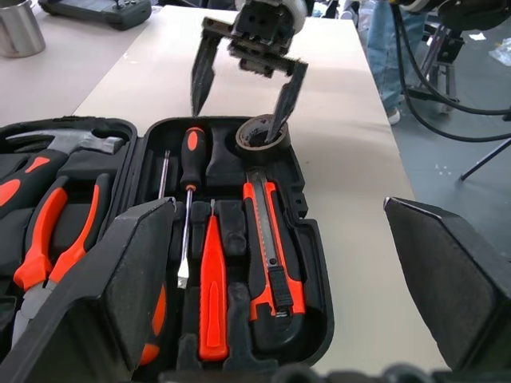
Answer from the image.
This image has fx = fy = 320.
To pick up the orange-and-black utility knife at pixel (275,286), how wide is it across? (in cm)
3.4cm.

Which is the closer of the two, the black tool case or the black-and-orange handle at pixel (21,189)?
The black tool case.

